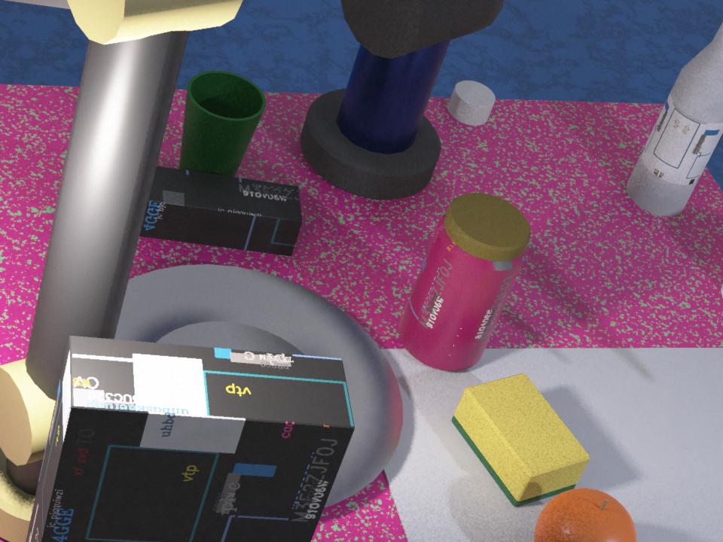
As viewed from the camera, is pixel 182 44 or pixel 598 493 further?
pixel 598 493

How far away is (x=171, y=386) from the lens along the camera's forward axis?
3.178 feet

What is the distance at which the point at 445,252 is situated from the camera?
4.234 feet

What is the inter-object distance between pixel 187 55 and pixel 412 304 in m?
1.52

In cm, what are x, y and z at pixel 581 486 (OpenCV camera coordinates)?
(17.2, 16.9, 130.6)

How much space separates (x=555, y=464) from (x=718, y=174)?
5.827ft

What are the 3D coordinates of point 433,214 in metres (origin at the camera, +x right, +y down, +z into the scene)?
(0.065, -0.052, 1.515)

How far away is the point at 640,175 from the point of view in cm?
159.8

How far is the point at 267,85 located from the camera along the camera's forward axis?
277.9 centimetres

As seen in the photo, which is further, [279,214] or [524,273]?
[524,273]

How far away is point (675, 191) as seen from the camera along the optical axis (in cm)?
158.8

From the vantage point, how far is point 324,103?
1.53 meters

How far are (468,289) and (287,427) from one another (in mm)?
353

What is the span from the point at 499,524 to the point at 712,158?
1.84m

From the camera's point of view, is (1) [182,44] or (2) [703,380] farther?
(2) [703,380]

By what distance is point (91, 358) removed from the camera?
96.8 cm

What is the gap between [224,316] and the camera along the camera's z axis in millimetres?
1333
